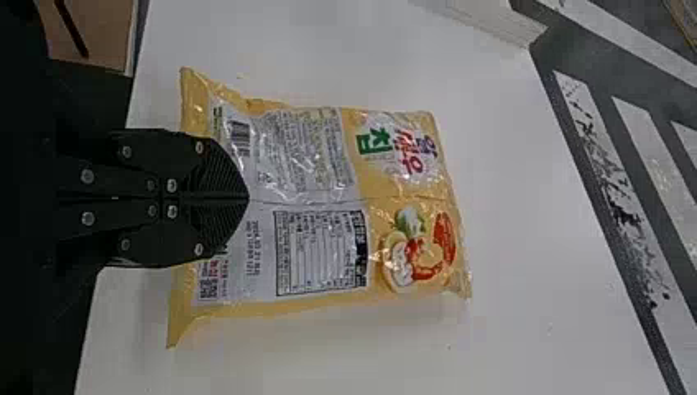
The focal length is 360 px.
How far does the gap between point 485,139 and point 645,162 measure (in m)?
2.915

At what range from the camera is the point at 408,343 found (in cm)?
30.3

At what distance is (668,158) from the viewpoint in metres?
2.855

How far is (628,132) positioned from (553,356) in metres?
3.080

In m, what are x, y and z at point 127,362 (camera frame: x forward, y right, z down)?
(0.211, -0.135, 0.099)

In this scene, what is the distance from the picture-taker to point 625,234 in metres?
2.057

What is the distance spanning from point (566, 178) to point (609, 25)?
13.968 feet

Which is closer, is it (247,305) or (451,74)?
(247,305)

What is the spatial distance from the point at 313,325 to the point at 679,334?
246.2 cm

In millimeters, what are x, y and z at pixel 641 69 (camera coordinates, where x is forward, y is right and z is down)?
(3535, 2874, -1260)

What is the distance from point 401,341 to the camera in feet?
0.988

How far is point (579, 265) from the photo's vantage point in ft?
1.498

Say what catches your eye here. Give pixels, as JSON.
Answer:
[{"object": "yellow bag", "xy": [395, 214]}]

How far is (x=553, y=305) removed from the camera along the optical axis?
405 mm

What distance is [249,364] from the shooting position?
24.1cm

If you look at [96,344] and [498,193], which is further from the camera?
[498,193]

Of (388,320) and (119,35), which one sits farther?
(119,35)

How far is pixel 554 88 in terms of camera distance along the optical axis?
2429 mm
